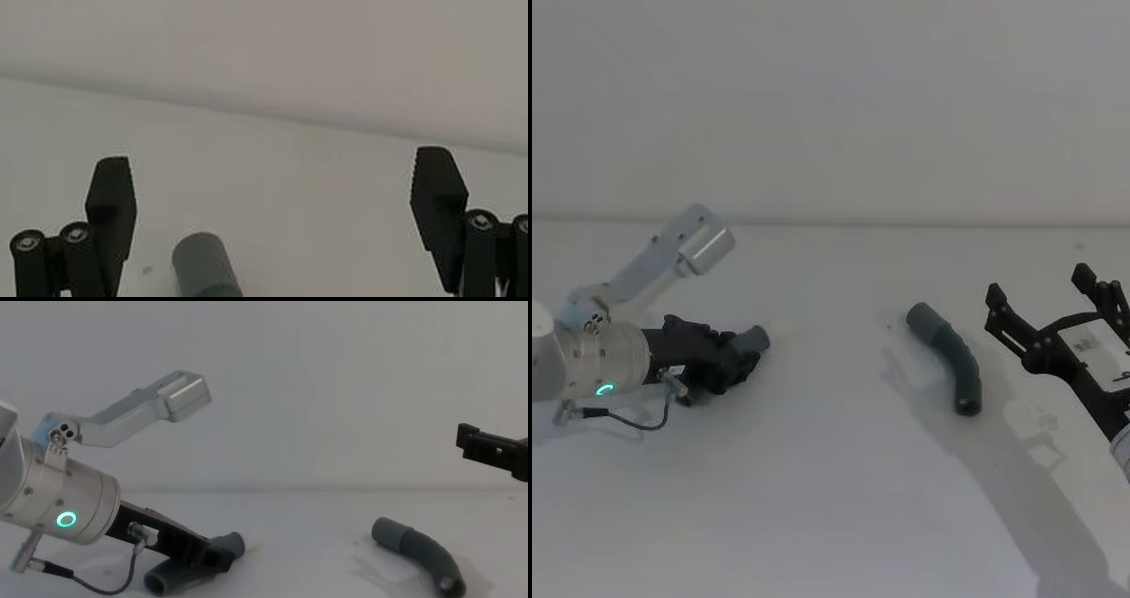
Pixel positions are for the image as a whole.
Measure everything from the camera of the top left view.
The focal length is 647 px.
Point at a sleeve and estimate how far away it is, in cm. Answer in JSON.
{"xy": [202, 276], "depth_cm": 28.1}
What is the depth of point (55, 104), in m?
0.457
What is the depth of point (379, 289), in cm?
33.4
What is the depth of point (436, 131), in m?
0.443
